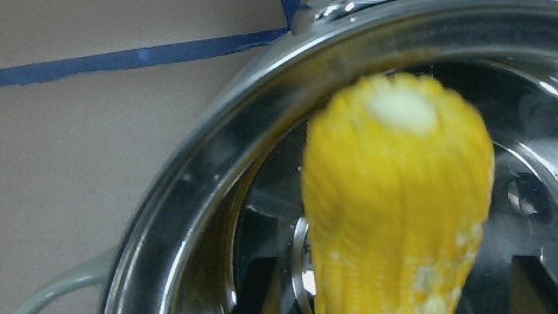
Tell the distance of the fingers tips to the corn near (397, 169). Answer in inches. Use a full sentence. The distance separating the corn from the fingertips is 1.3 inches.
